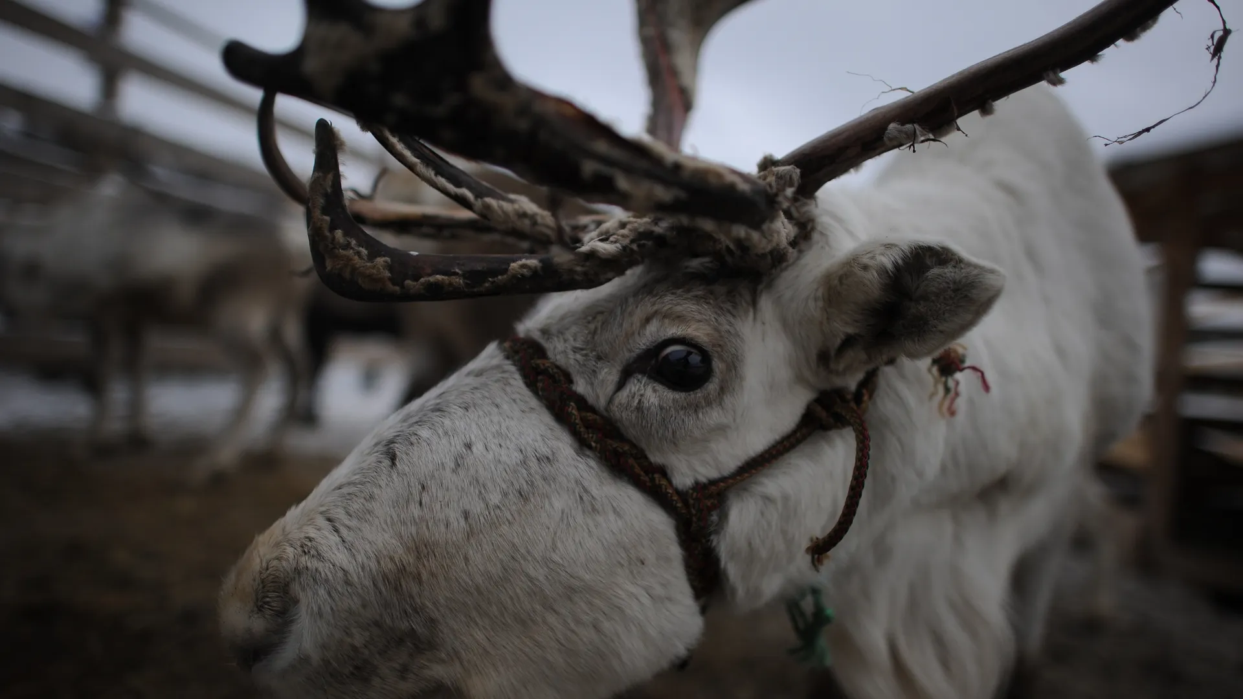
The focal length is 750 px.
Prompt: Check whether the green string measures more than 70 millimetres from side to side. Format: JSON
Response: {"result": false}

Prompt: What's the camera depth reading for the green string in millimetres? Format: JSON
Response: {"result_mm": 618}

